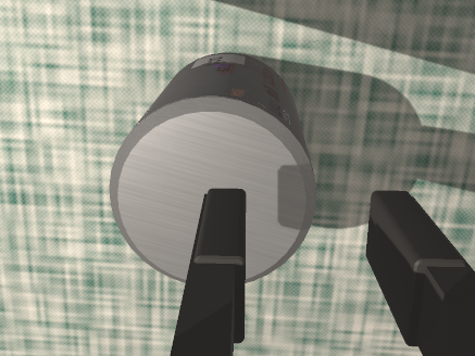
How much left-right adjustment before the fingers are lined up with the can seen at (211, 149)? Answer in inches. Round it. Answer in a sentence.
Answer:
The arm's lateral step to align the jaws with the can seen at (211, 149) is 1 in to the left.
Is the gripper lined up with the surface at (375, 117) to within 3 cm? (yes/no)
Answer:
No.
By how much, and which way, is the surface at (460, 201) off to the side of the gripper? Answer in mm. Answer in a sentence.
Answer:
Relative to the jaws, the side-to-side position of the surface at (460, 201) is 104 mm to the right.
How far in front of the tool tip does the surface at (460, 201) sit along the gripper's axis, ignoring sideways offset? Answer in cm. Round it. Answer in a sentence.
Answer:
Along the tool axis, the surface at (460, 201) sits beyond the tool tip by 14 cm.
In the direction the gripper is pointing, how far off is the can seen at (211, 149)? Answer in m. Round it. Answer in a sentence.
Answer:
In the gripper's forward direction, the gap from the tips to the can seen at (211, 149) measures 0.03 m.
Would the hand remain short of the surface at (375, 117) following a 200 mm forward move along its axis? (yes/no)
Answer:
No.
